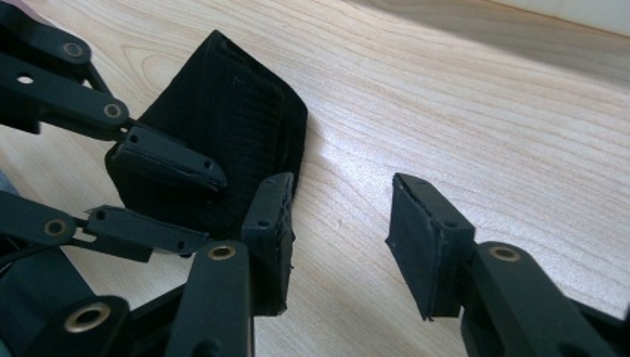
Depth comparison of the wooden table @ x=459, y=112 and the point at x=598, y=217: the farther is the wooden table @ x=459, y=112.
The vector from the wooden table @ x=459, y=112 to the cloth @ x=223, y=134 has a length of 10.8 cm.
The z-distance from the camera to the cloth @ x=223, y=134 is 14.3 cm.
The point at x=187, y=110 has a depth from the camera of 14.9 cm.
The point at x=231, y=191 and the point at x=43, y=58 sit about 7.8 cm from each other.
